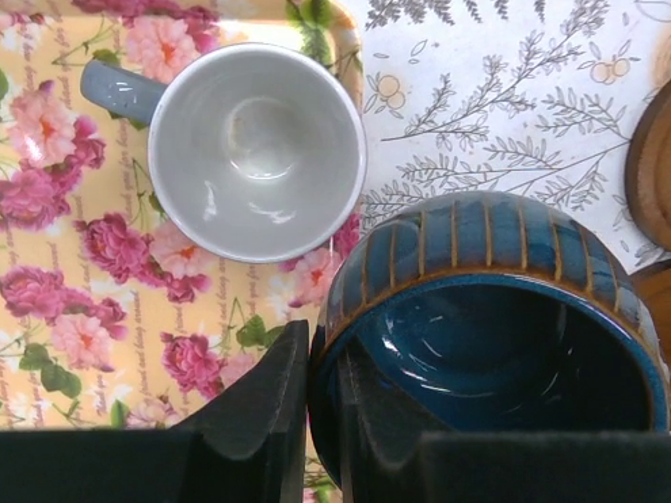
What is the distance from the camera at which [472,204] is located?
12.5 centimetres

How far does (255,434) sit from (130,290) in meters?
0.214

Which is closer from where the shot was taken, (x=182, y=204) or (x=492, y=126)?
(x=182, y=204)

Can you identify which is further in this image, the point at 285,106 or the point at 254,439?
the point at 285,106

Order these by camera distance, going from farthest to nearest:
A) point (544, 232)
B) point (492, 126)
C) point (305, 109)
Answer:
point (492, 126)
point (305, 109)
point (544, 232)

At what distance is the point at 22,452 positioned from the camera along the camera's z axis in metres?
0.032

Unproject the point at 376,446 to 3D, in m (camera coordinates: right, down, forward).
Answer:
(0.005, 0.024, 0.064)

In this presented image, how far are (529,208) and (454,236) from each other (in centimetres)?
2.2

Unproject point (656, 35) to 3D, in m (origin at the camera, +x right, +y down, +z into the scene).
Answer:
(0.155, -0.104, 0.261)

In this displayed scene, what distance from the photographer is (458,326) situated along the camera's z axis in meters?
0.162

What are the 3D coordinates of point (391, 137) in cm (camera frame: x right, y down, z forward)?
(2.7, -5.5, 26.3)

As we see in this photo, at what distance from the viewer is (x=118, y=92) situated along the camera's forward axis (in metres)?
0.176

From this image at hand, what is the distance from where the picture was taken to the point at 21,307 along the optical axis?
0.264 meters

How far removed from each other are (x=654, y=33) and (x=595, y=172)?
69 millimetres

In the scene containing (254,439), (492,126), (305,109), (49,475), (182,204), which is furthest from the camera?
(492,126)

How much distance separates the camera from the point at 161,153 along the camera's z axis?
0.166 m

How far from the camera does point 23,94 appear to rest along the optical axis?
236mm

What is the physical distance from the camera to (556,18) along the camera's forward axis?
254mm

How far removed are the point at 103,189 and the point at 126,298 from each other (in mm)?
56

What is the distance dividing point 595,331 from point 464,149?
6.04 inches

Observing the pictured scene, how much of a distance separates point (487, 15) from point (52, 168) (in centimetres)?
21.4

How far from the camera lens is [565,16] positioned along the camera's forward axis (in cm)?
25.4

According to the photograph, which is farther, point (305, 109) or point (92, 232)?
point (92, 232)
